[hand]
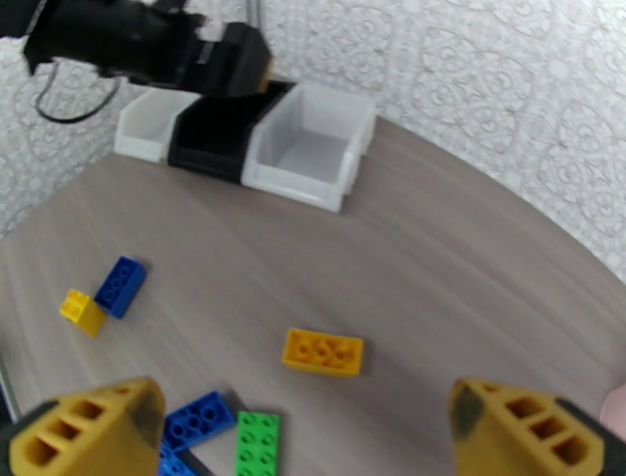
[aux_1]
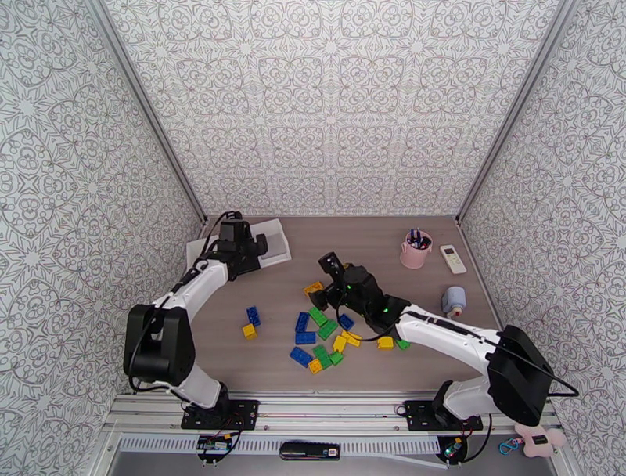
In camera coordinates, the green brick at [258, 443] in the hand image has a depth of 8.5 inches.
